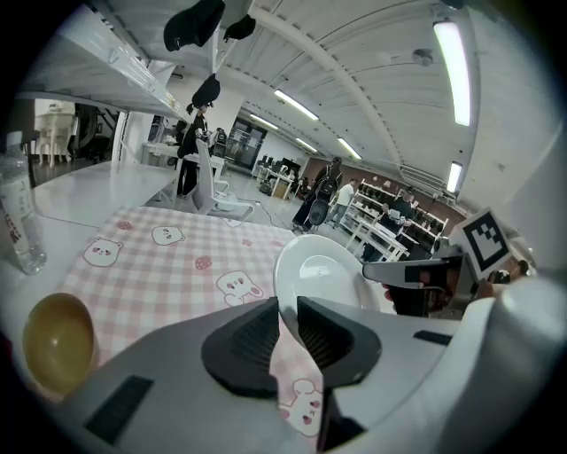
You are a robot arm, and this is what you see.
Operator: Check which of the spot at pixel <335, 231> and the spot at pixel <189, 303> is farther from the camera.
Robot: The spot at pixel <335, 231> is further away.
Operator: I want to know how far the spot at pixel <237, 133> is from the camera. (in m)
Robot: The spot at pixel <237, 133> sits about 4.29m away.
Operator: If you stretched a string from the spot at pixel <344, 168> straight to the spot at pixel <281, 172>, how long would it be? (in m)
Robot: Straight line: 2.65m.
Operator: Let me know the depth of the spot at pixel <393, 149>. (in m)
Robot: About 2.58m from the camera.
